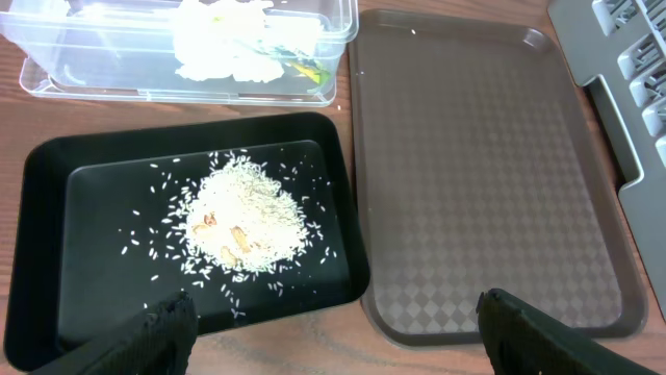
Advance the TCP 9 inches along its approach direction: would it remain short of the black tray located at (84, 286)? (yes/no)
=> No.
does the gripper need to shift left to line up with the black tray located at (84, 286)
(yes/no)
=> Yes.
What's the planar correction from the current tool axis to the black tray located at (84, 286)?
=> Left by 8.4 inches; down by 5.1 inches.
